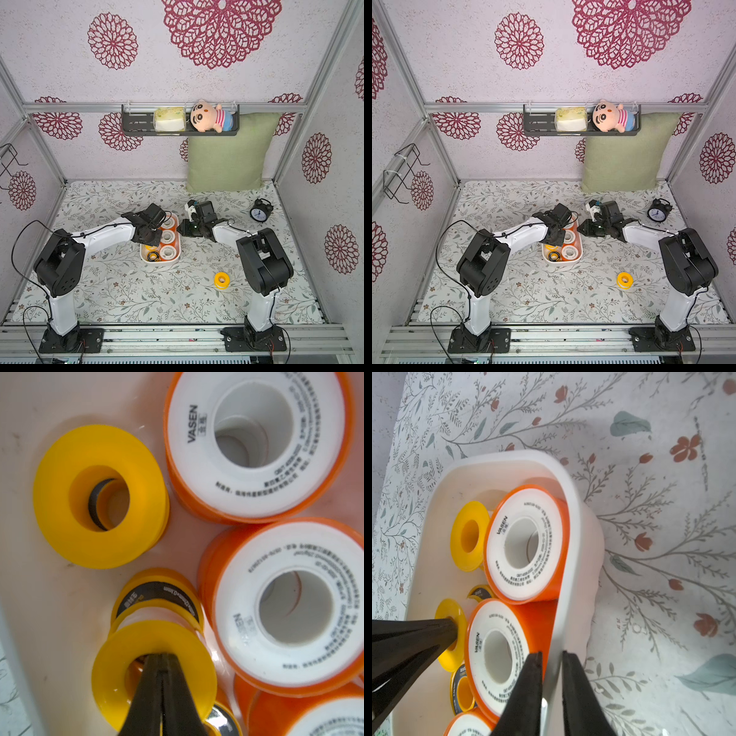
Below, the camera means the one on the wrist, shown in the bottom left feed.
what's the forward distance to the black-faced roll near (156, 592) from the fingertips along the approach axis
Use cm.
Around 2.8 centimetres forward.
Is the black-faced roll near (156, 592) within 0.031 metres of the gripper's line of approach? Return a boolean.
True
